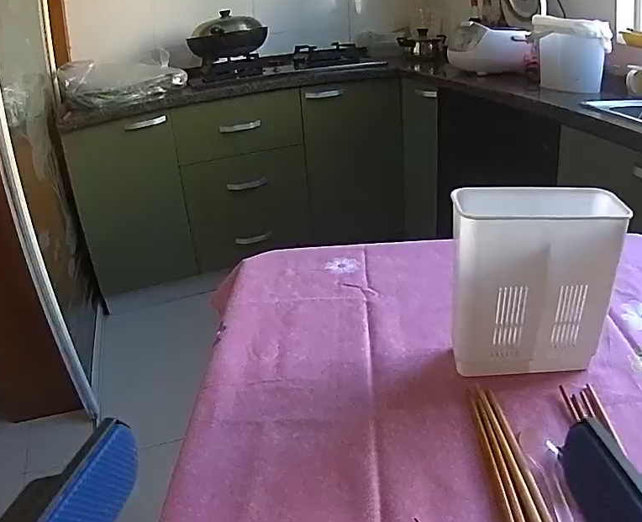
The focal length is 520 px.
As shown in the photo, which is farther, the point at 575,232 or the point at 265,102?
the point at 265,102

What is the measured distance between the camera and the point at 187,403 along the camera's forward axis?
1.50 m

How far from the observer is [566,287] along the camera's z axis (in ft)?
1.27

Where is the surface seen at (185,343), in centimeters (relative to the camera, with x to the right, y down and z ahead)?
(-48.0, 28.7, 176.7)

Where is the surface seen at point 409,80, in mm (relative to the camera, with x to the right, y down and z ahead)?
(325, -678, 1834)

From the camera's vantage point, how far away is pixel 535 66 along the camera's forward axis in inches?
61.64

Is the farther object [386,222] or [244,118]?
[386,222]

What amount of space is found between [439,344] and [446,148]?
4.428ft

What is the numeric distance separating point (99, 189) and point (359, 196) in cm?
101.7

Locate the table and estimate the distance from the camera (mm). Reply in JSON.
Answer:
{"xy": [288, 487], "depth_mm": 356}

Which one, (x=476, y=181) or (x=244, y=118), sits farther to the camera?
(x=244, y=118)

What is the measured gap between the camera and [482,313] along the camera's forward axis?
0.41 m

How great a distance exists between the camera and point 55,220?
149.9cm

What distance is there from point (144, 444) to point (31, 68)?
1.22m

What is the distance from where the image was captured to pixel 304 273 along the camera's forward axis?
64.5 cm

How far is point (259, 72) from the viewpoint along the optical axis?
1.90m

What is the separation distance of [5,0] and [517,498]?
1.62m

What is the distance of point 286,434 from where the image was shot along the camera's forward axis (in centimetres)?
40.6
